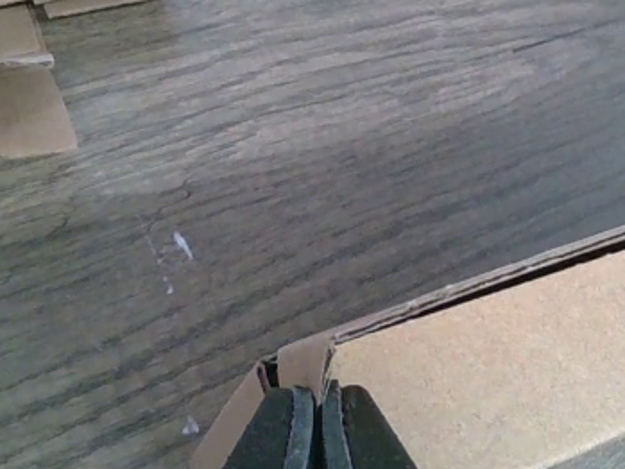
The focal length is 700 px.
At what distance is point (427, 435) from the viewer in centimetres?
11.6

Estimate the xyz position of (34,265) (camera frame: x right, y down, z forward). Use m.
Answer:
(-0.095, 0.010, 0.241)

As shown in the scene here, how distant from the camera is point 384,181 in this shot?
0.29 metres

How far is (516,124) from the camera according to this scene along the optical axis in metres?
0.32

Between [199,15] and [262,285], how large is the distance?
12.6 centimetres

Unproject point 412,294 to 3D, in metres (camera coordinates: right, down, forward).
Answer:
(0.038, 0.022, 0.270)

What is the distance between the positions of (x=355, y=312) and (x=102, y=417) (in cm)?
9.4

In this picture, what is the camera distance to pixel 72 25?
0.28 metres

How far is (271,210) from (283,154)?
26 mm

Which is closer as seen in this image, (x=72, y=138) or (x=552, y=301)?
(x=552, y=301)

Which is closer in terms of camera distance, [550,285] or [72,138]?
[550,285]

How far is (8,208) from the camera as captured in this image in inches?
9.70

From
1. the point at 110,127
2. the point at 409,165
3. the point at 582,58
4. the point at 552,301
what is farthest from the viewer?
the point at 582,58

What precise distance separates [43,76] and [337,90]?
0.12 metres

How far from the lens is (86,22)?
0.28 m

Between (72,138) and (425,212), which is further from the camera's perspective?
(425,212)

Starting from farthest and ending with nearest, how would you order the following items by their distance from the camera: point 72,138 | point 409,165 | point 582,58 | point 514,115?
point 582,58 > point 514,115 > point 409,165 > point 72,138

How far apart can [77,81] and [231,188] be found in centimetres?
7.5

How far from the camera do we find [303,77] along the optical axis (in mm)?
300

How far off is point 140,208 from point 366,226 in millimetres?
87

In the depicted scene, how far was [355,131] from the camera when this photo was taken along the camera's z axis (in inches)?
11.60

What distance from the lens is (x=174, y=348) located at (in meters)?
0.24

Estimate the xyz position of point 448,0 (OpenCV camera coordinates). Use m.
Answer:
(0.068, -0.116, 0.340)
